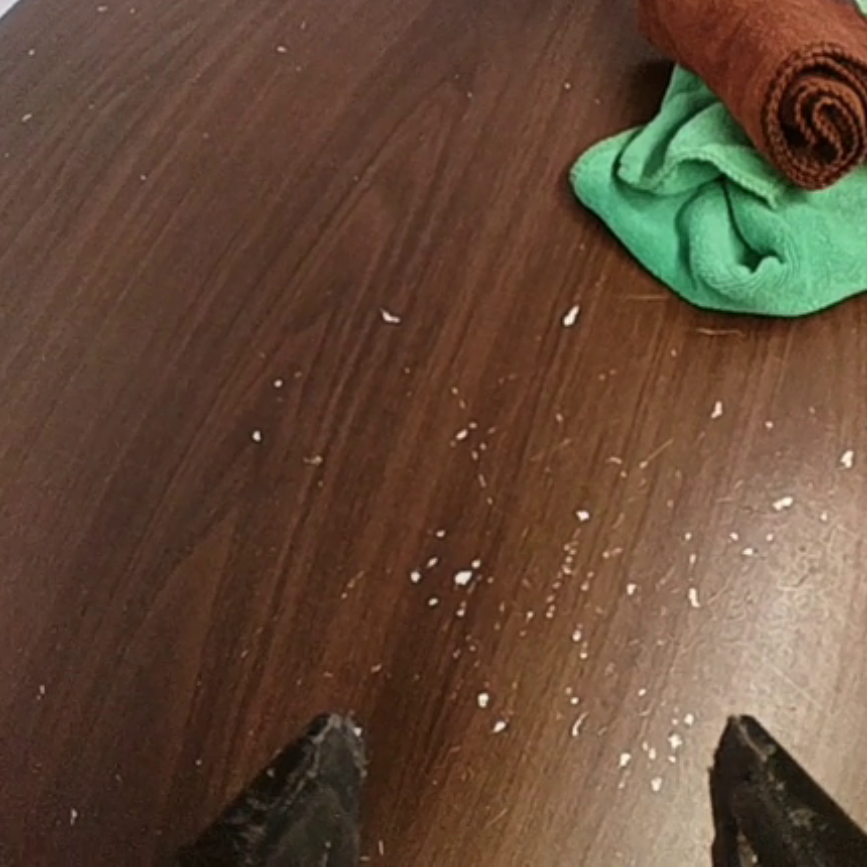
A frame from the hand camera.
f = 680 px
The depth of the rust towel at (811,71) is 20.3 cm.
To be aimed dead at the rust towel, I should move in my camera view up.
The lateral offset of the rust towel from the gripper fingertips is 9.7 cm right.
